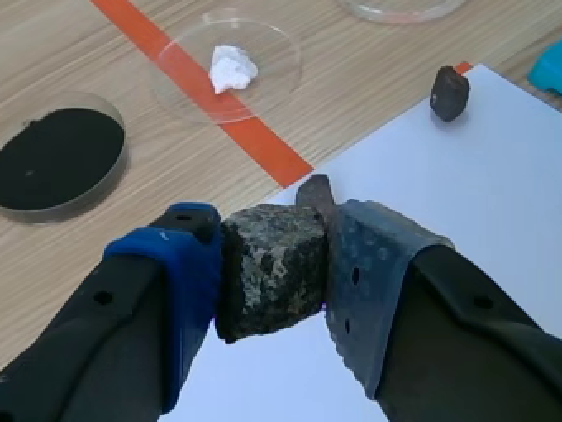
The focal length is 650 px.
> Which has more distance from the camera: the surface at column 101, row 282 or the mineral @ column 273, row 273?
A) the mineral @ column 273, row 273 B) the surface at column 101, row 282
A
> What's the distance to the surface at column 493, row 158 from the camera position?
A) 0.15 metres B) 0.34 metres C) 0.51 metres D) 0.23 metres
B
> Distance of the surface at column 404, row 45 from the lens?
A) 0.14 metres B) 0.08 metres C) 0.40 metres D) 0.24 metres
C
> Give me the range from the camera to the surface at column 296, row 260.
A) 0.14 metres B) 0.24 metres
A
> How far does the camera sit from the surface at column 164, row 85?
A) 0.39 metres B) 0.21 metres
A
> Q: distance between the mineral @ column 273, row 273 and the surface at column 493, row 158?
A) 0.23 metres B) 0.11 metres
A
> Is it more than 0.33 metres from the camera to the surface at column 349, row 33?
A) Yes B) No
A
